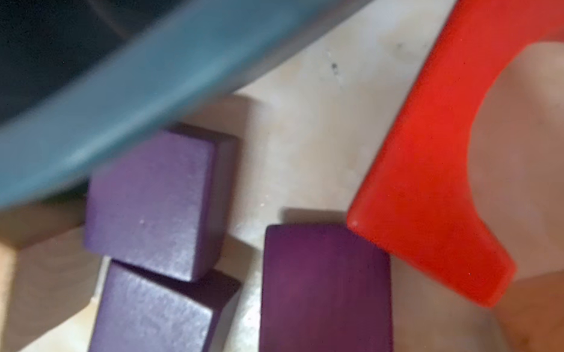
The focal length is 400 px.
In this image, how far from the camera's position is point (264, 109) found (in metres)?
0.098

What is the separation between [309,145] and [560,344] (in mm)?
61

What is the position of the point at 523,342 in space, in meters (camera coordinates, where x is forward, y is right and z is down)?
(0.069, 0.044, 0.028)

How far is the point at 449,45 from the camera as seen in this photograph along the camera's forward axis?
0.196 feet

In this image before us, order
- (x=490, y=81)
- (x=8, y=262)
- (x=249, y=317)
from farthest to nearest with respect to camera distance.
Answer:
(x=249, y=317), (x=8, y=262), (x=490, y=81)

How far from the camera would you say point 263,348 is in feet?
0.293

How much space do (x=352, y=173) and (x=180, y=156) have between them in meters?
0.039

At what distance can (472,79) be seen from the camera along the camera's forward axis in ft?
0.196

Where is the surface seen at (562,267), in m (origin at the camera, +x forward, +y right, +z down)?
(0.086, 0.064, 0.019)

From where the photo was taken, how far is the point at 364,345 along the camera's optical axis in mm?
85

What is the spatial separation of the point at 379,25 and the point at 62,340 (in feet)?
0.388

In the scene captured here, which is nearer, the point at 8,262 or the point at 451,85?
the point at 451,85

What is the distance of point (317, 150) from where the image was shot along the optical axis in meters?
0.096

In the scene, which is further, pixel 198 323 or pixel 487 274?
pixel 198 323

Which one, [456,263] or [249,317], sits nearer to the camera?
[456,263]

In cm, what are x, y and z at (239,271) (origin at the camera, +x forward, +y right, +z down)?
(10.6, -1.0, 2.3)

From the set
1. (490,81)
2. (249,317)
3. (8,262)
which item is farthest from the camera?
(249,317)

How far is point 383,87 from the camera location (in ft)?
0.296

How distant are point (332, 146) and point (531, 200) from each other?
46 mm

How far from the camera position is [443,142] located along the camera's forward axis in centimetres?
6.2

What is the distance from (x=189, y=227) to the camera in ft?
0.302

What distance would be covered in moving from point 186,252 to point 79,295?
3.8cm
